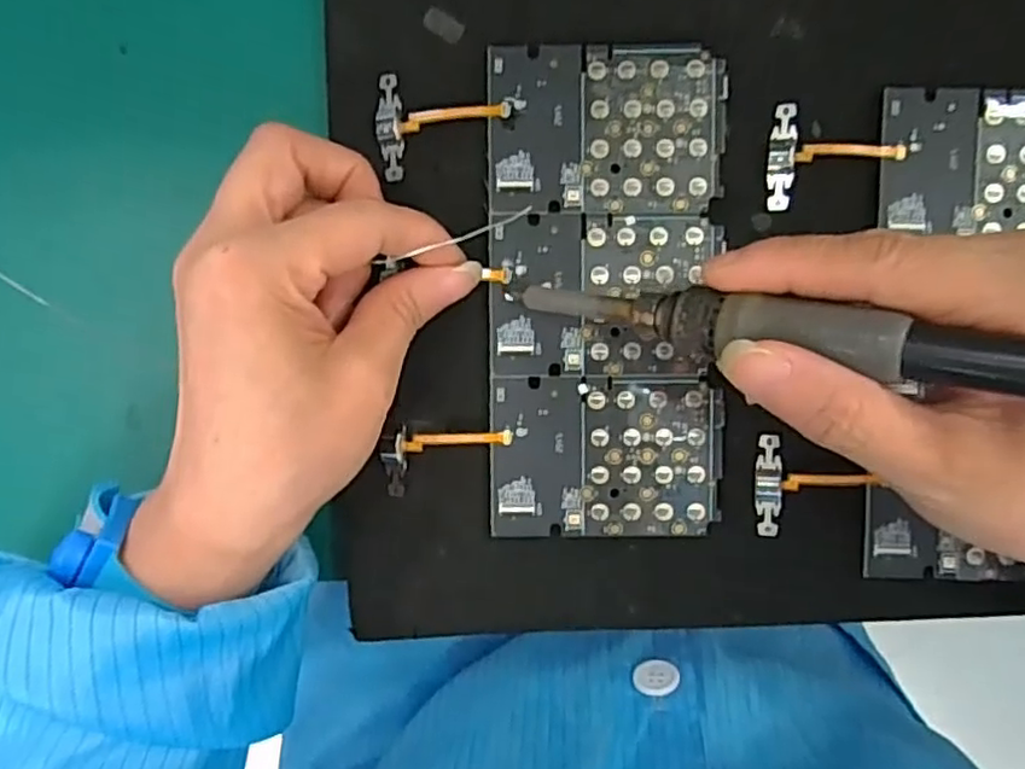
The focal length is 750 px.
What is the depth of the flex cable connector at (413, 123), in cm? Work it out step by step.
Opposite edges: (377, 103), (519, 103)
Real size ~ 4.9 cm
Size in pixels = 519 - 377 = 142 px
Depth = focal length * real size / size in pixels = 750 * 4.9 / 142 = 25.9 cm
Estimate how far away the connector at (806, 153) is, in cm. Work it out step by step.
Opposite edges: (766, 153), (910, 153)
Real size ~ 4.9 cm
Size in pixels = 910 - 766 = 144 px
Depth = focal length * real size / size in pixels = 750 * 4.9 / 144 = 25.5 cm
